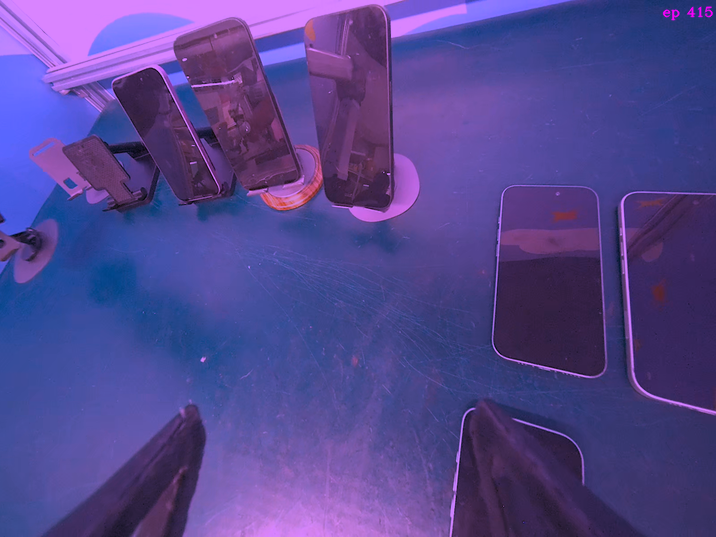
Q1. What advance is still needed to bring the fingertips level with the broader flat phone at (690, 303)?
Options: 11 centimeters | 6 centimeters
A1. 11 centimeters

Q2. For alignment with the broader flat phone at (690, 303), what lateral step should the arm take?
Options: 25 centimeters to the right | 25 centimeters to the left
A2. 25 centimeters to the right

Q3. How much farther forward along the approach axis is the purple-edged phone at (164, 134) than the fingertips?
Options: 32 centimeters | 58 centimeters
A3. 32 centimeters

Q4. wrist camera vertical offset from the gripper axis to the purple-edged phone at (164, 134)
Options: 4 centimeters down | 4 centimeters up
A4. 4 centimeters up

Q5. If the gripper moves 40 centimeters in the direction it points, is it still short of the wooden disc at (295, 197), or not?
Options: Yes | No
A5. No

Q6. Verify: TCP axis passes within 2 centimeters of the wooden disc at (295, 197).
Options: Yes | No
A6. No

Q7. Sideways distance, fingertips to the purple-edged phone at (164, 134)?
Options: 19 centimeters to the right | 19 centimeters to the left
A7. 19 centimeters to the left

